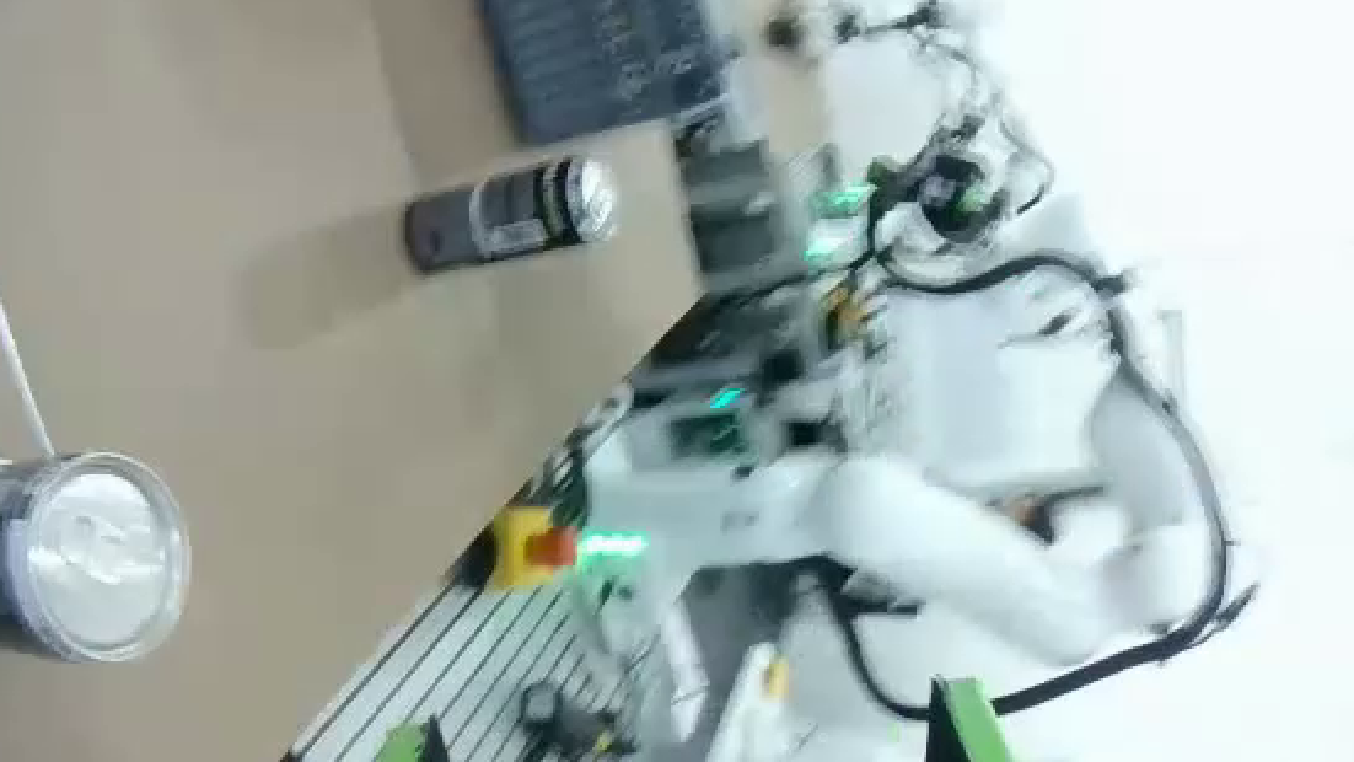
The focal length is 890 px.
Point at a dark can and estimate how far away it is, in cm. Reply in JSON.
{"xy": [561, 205], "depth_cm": 52.4}
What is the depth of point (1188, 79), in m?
3.16
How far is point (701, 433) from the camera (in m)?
2.93
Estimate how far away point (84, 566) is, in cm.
19.3
